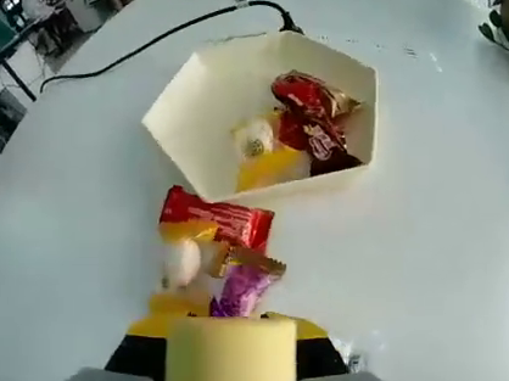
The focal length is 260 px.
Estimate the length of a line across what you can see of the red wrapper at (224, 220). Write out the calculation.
True size ≈ 7.8 cm
Endpoints: (164, 204), (268, 232)
Size in pixels = sqrt((268 - 164)^2 + (232 - 204)^2) = 108 px
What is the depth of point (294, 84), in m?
0.19
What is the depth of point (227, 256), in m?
0.16
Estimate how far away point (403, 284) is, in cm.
13.4
